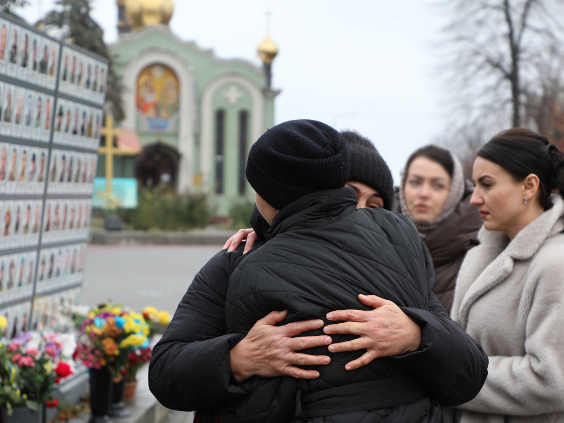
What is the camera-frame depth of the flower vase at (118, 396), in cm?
538.7
